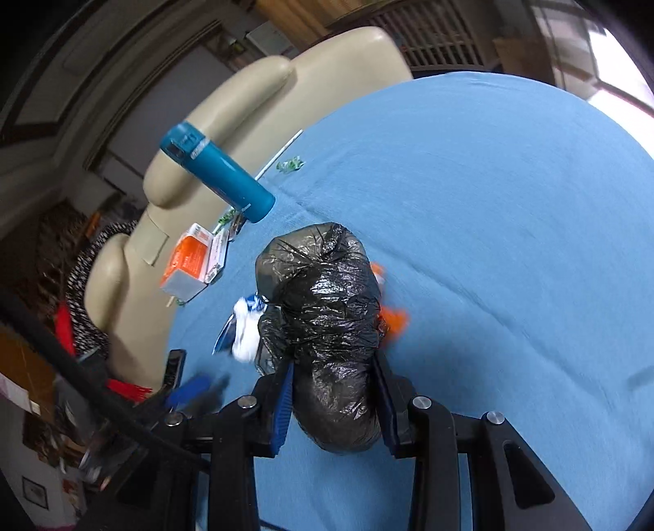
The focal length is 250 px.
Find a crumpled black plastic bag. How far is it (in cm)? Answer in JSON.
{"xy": [322, 310], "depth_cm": 10.4}
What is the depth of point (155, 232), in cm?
56.6
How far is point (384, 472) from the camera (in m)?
0.136
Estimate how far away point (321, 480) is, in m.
0.155
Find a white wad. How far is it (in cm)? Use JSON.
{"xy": [245, 326], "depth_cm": 23.0}
